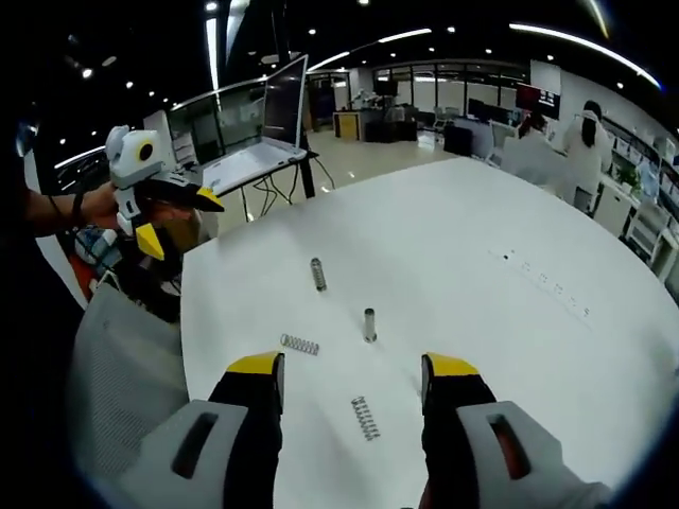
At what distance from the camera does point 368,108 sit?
4.201m

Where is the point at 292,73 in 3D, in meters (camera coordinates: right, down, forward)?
(-0.133, -0.441, 0.387)

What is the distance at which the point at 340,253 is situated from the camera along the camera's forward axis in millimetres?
417

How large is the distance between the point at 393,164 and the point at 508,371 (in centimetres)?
341.3

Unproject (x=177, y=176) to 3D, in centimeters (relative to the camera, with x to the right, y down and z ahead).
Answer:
(-24.5, -11.8, 23.7)

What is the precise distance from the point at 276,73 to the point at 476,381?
75.9 centimetres

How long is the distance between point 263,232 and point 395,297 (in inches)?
13.67

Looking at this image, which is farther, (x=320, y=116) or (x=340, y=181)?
(x=320, y=116)

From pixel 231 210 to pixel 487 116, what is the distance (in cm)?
533.8

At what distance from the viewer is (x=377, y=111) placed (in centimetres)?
421.2

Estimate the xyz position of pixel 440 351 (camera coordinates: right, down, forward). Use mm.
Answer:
(117, 117, 250)

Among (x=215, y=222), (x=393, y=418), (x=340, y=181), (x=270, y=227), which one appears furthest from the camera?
(x=340, y=181)

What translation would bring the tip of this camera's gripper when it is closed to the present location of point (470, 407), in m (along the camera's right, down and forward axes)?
(0.038, -0.011, -0.070)

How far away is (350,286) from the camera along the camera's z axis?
35.1 centimetres

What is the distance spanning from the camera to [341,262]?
39.8cm

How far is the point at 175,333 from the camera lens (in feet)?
0.954

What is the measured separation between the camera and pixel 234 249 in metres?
0.464

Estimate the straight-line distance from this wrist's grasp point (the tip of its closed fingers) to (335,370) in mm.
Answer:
143

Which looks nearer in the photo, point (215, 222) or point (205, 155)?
point (215, 222)

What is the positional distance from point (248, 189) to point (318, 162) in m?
1.192

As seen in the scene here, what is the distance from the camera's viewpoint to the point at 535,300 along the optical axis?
0.907ft

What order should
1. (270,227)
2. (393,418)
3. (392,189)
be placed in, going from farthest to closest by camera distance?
1. (392,189)
2. (270,227)
3. (393,418)

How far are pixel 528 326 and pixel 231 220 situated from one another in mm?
2652

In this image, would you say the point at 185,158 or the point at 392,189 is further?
the point at 185,158

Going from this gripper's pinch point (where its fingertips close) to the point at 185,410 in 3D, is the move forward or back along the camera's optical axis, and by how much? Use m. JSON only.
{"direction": "back", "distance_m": 0.079}

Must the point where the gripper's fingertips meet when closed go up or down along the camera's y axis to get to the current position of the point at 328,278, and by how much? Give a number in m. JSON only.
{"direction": "up", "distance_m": 0.030}

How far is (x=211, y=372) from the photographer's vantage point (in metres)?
0.242
